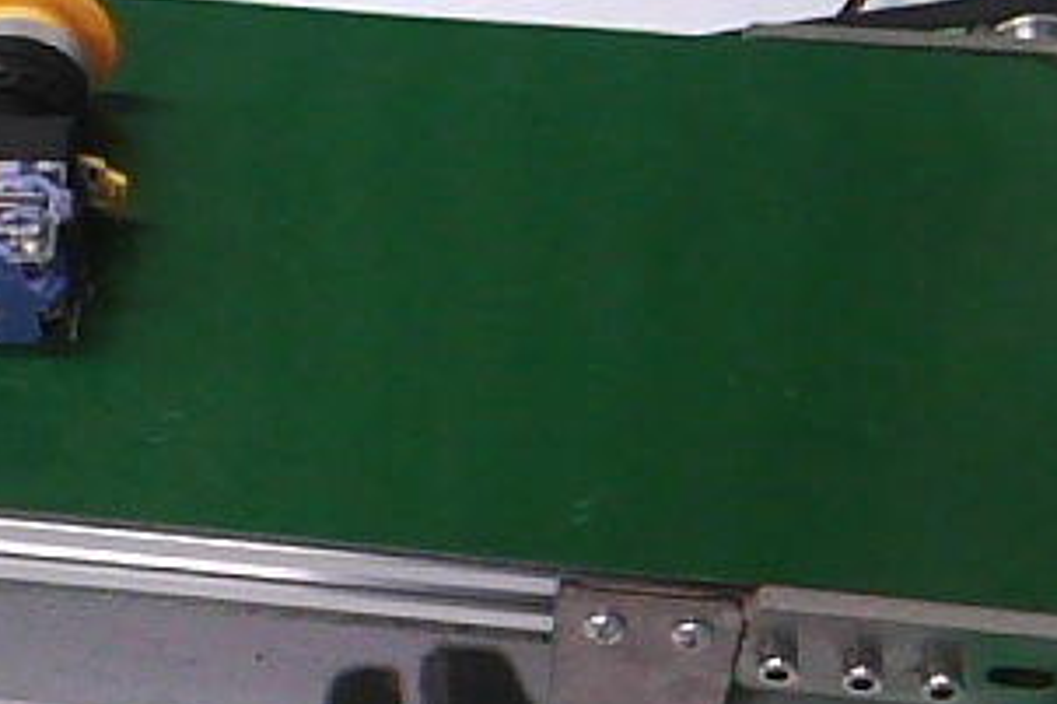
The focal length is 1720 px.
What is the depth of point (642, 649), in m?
0.312
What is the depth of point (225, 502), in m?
0.314
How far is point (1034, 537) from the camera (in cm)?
30.7
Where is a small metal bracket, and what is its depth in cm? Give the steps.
Location: (642, 653)
Edge pixels: (553, 675), (731, 687)
Span in pixels = sqrt((731 - 553)**2 + (687 - 675)**2) = 178 px
Actual span ~ 3.3 cm
Depth = focal length * actual span / span in pixels = 1720 * 3.3 / 178 = 31.9 cm
